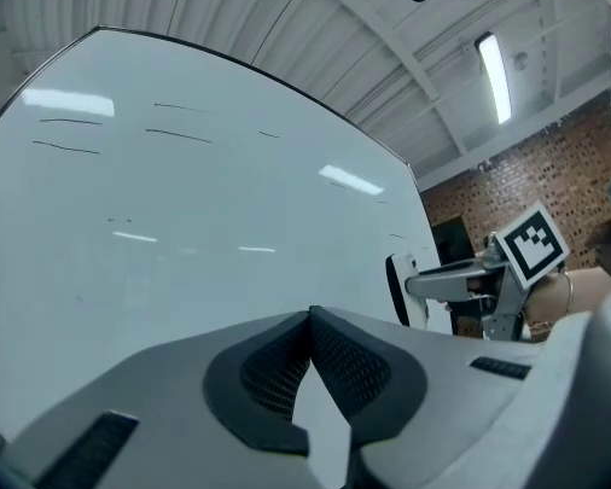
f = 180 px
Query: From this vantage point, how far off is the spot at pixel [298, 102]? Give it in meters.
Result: Around 0.376 meters.
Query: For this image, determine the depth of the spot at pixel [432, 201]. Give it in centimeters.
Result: It's about 238.7 centimeters away.
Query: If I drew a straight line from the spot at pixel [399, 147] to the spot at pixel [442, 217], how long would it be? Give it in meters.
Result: 1.233 meters
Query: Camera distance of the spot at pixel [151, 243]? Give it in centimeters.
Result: Its depth is about 15.3 centimeters.
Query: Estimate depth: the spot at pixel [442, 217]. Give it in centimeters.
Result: Maybe 229.7 centimeters.
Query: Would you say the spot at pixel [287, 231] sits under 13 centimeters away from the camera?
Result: Nope.
